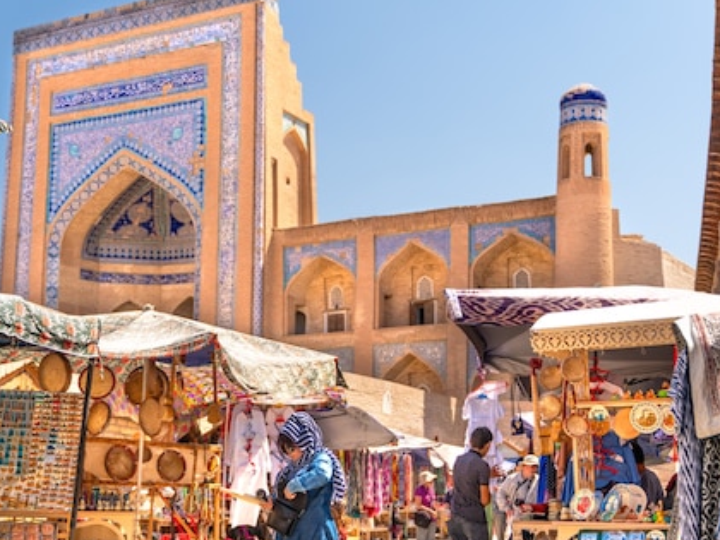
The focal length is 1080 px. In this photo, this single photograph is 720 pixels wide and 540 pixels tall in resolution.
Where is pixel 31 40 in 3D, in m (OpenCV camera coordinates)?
(-8.53, -5.96, 28.37)

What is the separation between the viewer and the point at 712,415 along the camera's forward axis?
10.9 feet

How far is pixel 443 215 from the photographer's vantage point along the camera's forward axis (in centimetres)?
2446

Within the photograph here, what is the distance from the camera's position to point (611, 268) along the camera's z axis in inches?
883

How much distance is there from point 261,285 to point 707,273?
32.4ft

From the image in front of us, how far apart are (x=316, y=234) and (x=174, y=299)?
18.0ft

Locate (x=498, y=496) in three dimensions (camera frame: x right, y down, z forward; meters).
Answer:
(1.21, 1.99, 9.45)

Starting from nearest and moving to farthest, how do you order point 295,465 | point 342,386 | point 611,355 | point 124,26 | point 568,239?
1. point 295,465
2. point 611,355
3. point 342,386
4. point 568,239
5. point 124,26

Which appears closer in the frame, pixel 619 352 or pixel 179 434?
pixel 619 352

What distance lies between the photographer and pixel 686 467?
11.3ft

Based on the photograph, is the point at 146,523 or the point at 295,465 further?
the point at 146,523

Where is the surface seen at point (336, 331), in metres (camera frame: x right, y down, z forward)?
(-0.56, 1.50, 26.21)

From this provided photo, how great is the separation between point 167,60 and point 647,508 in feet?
74.0

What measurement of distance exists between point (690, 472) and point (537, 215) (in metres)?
20.2

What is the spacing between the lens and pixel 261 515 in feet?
35.5

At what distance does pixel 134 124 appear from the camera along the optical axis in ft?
87.3

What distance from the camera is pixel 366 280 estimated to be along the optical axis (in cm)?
2494

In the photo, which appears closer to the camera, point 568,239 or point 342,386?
point 342,386

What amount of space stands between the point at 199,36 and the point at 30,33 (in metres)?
5.30

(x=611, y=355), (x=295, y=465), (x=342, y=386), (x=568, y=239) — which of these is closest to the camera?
(x=295, y=465)

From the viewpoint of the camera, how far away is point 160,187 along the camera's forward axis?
27.3 meters

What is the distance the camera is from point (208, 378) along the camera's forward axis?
10019 mm

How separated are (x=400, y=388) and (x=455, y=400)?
2843 millimetres
